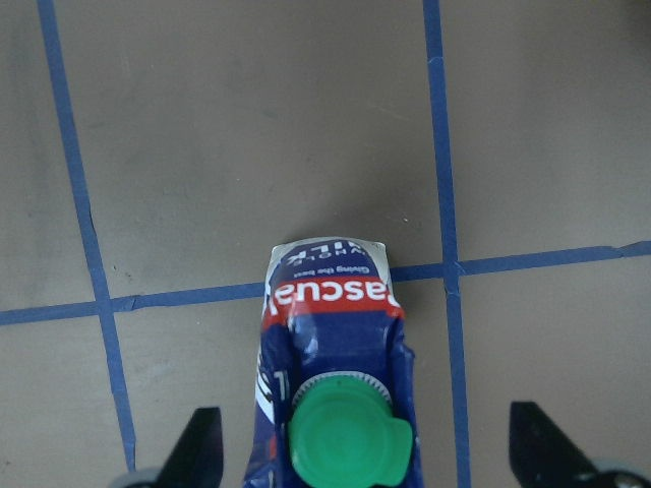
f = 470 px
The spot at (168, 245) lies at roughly 0.315 meters from the camera.
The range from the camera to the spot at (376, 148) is 0.304 meters.
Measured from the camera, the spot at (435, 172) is 0.307 meters away.
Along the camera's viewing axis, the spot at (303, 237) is 0.314 meters out.
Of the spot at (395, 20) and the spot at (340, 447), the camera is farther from the spot at (395, 20).
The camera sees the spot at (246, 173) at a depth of 0.307 meters.
